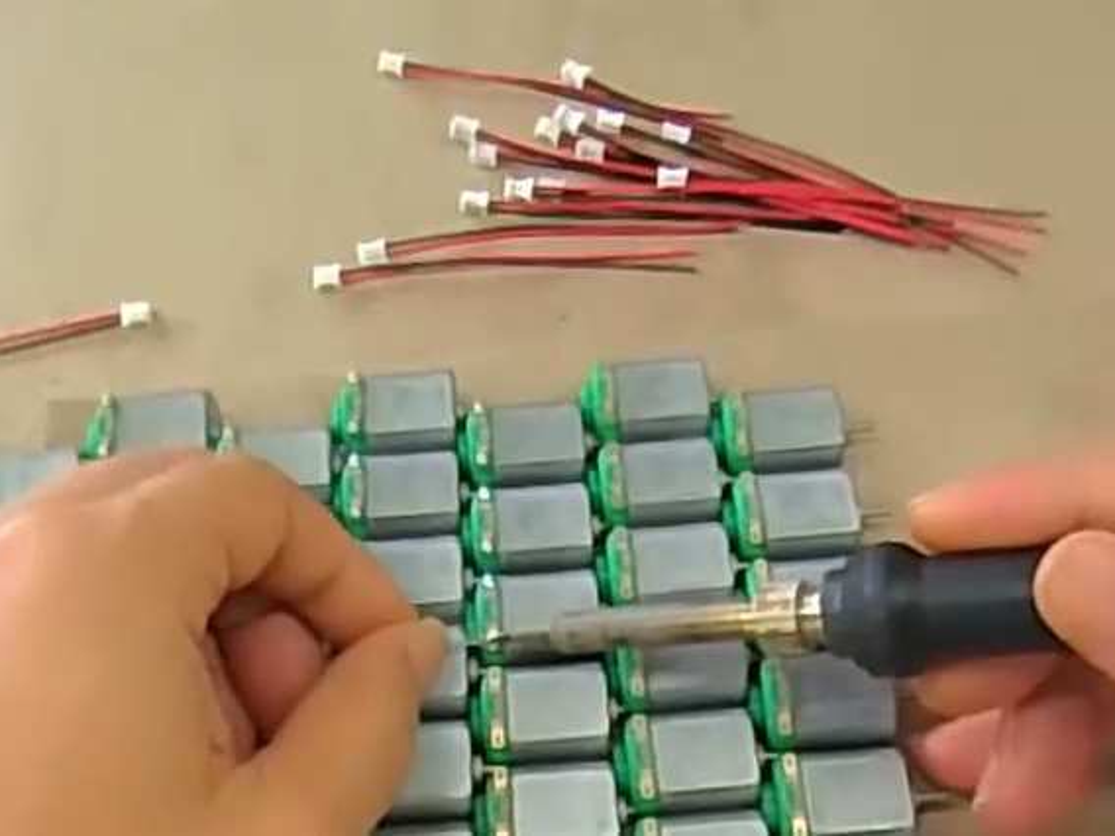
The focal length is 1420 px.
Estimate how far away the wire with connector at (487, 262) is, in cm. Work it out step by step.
Opposite edges: (312, 277), (693, 258)
Actual span ≈ 9.0 cm
Span in pixels = √((693 - 312)² + (277 - 258)²) = 381 px
Distance from the camera = focal length × actual span / span in pixels = 1420 × 9.0 / 381 = 33.5 cm
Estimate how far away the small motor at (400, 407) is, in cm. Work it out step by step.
Opposite edges: (329, 416), (456, 410)
Actual span ≈ 2.8 cm
Span in pixels = √((456 - 329)² + (416 - 410)²) = 127 px
Distance from the camera = focal length × actual span / span in pixels = 1420 × 2.8 / 127 = 31.3 cm
